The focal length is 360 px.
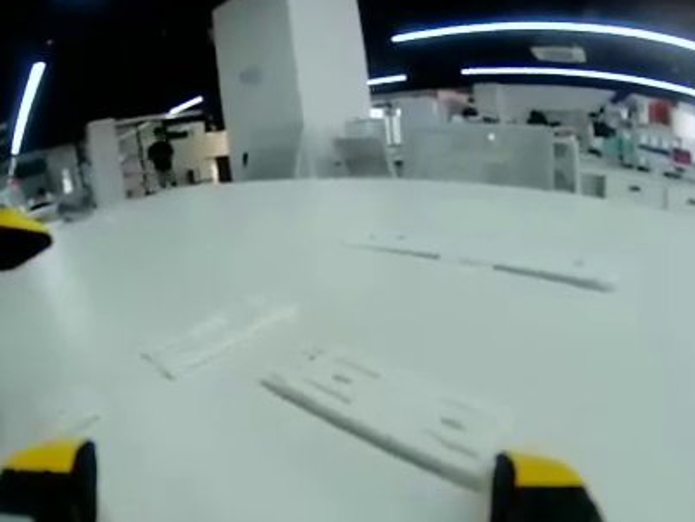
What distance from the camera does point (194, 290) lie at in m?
0.31

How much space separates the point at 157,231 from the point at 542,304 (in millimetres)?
589

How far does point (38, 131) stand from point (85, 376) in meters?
5.24

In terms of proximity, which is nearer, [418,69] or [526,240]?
[526,240]

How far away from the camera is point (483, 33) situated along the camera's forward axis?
3740mm

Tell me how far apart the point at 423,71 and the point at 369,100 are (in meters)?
2.38

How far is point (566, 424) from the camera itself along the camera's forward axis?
13.3 centimetres

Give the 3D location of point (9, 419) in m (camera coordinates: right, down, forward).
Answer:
(-0.195, 0.094, 0.127)

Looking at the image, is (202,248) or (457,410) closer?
(457,410)

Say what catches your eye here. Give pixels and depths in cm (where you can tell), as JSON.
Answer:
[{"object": "counter", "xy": [690, 360]}, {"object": "smaller strip", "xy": [219, 336], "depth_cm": 22.7}]

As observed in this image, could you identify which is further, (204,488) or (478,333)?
(478,333)

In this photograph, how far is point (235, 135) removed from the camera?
9.076 ft

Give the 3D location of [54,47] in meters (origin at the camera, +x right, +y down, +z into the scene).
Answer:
(-2.613, -2.115, 2.103)

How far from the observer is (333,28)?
252.9 centimetres

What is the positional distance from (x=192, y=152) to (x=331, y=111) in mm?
2544

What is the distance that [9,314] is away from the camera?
267mm

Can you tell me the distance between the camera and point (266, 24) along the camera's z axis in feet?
7.58

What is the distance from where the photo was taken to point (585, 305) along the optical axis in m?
0.24
